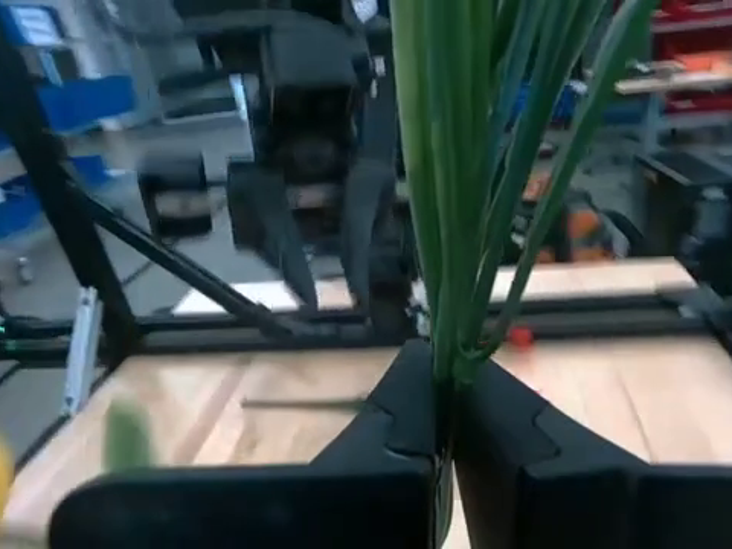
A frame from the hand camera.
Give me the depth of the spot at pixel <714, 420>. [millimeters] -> Roughly 427 mm
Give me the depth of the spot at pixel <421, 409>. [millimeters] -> Roughly 73 mm
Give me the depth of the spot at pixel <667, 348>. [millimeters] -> Roughly 524 mm
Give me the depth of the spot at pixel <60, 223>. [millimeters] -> Roughly 595 mm
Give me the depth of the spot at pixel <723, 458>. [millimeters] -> Roughly 390 mm
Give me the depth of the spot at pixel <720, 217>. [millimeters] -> Roughly 1810 mm
